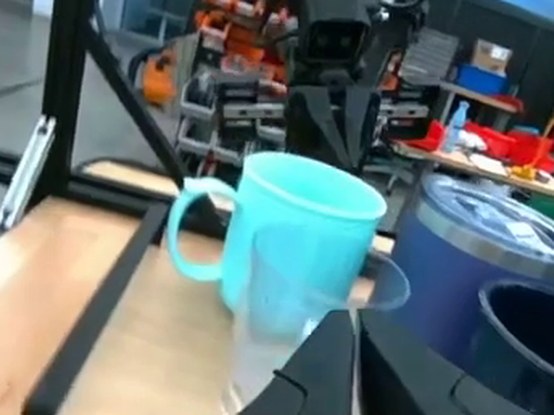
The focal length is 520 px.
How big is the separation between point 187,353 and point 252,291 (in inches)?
2.97

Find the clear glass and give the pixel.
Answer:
[284,343]

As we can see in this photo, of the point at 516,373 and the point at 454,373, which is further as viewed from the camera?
the point at 516,373

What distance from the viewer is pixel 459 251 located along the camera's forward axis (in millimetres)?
270

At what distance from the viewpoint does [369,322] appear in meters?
0.093

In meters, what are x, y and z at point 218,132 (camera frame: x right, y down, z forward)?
(-0.047, -0.060, 0.433)

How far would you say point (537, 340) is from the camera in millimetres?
250

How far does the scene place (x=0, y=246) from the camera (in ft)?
1.915

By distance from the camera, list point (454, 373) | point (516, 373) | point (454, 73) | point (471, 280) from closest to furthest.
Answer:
point (454, 373) < point (516, 373) < point (471, 280) < point (454, 73)

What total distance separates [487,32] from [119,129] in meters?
3.087

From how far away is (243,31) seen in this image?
2.316m

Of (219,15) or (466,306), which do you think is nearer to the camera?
(466,306)

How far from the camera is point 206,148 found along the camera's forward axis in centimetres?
232.6

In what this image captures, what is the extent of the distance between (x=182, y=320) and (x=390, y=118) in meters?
0.254

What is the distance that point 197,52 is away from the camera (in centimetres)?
234.1

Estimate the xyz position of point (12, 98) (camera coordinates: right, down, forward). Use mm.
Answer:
(-1811, -740, 3691)

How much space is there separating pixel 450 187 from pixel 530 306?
0.313 ft

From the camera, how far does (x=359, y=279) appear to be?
295 millimetres
